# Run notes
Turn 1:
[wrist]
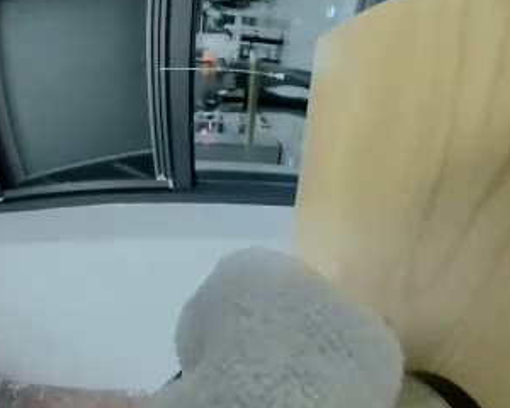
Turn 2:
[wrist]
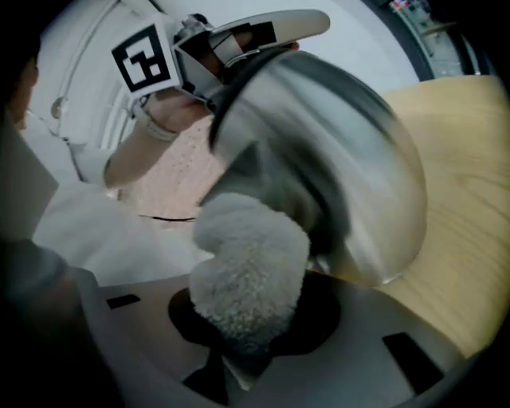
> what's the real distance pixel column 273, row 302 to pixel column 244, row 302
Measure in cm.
Around 1.6 cm.
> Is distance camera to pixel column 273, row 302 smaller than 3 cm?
No.
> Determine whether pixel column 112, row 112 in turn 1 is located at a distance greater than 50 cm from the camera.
Yes.
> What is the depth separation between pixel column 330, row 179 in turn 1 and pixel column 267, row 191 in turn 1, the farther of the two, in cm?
Around 71.4 cm.
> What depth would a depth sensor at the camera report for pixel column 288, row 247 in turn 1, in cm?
Around 79.4 cm.
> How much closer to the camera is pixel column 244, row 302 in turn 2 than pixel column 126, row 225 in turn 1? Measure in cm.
78.2 cm.
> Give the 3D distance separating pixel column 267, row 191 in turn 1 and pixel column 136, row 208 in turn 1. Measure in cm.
Around 50.7 cm.
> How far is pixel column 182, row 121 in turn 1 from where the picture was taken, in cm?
Around 89.2 cm.
